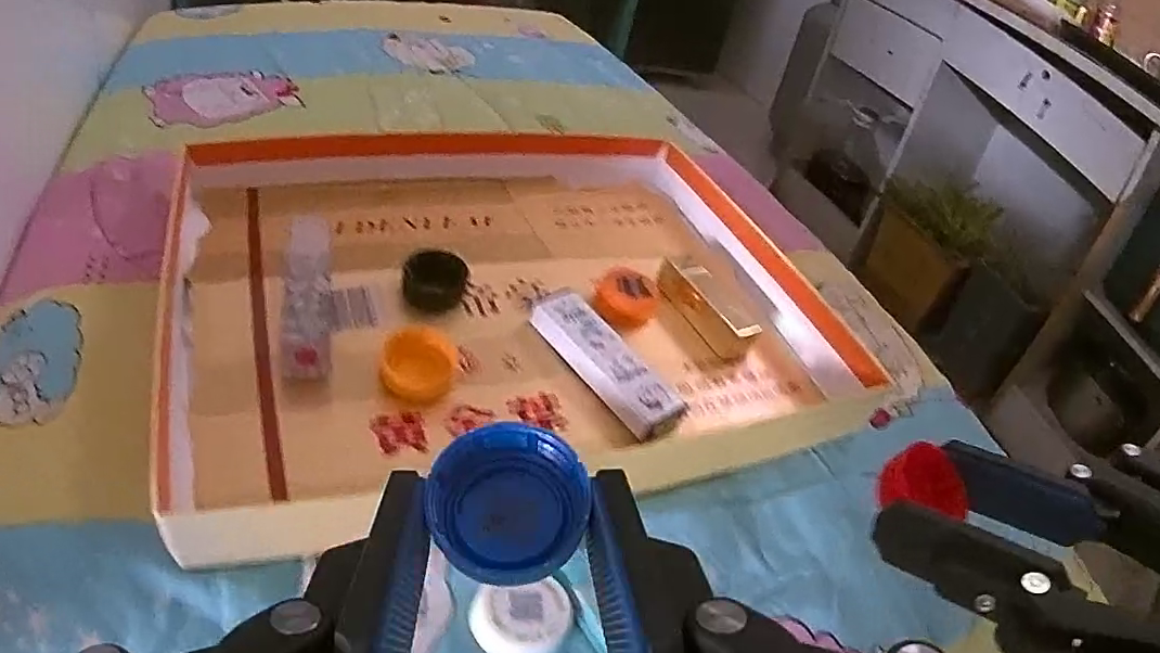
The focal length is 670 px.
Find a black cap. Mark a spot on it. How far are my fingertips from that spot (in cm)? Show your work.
Where the fingertips would meet: at (508, 490), depth: about 13.1 cm
Black cap: at (435, 277), depth: about 29.8 cm
Ahead = object depth - fingertip depth = 29.8 - 13.1 = 16.7 cm
Right of the fingertips: about -3.3 cm
Down from the fingertips: about -5.3 cm
Total distance = sqrt(ahead^2 + right^2 + down^2) = sqrt(16.7^2 + (-3.3)^2 + (-5.3)^2) = 17.8 cm
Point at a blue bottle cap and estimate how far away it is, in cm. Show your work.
Position in the image: (505, 504)
Edges: (506, 423), (506, 587)
Span in the image = 587 - 423 = 164 px
True span: about 3.1 cm
Distance from the camera = focal length * true span / span in the image = 670 * 3.1 / 164 = 12.7 cm
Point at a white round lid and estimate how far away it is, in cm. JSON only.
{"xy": [519, 624], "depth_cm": 18.4}
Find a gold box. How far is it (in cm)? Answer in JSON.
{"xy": [709, 309], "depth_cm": 31.3}
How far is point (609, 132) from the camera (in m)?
0.499
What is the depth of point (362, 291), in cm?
29.6
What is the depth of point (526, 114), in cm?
49.4
